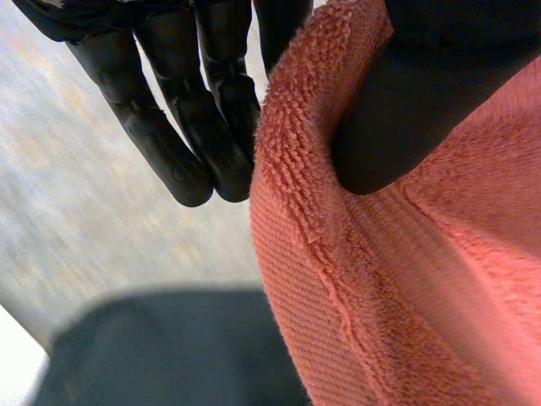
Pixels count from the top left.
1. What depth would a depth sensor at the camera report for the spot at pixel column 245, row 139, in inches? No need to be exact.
5 inches
